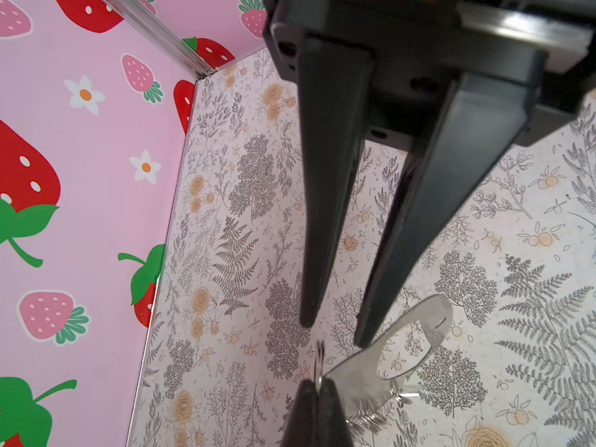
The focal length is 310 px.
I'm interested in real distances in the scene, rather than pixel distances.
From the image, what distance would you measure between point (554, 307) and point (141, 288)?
25.07 inches

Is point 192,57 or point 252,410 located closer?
point 252,410

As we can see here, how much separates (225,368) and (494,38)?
48.8 centimetres

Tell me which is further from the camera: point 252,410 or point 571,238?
point 252,410

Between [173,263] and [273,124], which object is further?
[173,263]

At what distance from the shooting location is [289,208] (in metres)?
0.487

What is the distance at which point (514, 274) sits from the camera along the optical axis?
0.301 meters

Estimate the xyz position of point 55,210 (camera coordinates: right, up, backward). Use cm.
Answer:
(-38.3, 2.1, -52.2)

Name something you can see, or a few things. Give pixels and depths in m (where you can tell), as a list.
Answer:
- keyring [351,374]
- table [563,309]: 0.273 m

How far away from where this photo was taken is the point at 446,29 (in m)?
0.075

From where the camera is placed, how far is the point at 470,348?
1.004 ft

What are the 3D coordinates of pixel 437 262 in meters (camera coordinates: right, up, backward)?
(0.158, -0.041, -0.345)

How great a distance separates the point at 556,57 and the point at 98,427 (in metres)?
0.698

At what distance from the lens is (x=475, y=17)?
0.250 ft

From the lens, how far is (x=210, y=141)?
64.8cm

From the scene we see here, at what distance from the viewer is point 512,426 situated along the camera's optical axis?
0.273 metres

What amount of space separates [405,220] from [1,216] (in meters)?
0.589

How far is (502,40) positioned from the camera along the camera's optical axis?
0.074 metres
